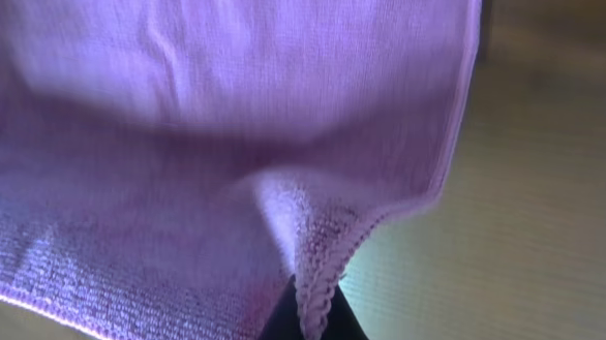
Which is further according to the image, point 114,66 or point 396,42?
point 114,66

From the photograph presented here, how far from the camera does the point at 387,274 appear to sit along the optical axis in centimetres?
18.4

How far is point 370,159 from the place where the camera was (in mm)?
167

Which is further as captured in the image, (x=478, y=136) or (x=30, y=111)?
(x=30, y=111)

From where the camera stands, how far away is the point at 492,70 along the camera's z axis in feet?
0.49

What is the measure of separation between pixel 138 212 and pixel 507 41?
19.8 centimetres

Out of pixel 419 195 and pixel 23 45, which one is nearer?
pixel 419 195

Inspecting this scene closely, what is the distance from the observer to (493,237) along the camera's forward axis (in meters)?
0.17

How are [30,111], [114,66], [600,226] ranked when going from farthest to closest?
[30,111]
[114,66]
[600,226]

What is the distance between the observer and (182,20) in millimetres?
175

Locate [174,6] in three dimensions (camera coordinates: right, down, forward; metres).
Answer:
(-0.067, -0.085, 0.175)

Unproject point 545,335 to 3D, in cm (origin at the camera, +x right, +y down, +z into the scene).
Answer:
(12.4, 8.5, 16.7)

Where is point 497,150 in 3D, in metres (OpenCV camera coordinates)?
(0.092, -0.009, 0.157)

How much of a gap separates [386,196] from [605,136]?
0.321 feet

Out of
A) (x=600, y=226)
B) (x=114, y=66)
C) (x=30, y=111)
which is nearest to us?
(x=600, y=226)

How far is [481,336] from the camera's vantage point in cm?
17.6

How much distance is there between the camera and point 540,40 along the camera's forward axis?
14.4cm

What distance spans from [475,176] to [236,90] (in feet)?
0.42

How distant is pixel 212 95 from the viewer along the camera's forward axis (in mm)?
180

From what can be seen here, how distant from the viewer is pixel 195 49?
17.7 cm

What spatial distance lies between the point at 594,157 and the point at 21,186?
29.9 cm

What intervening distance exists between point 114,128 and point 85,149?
0.076 feet

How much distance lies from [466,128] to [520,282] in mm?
83
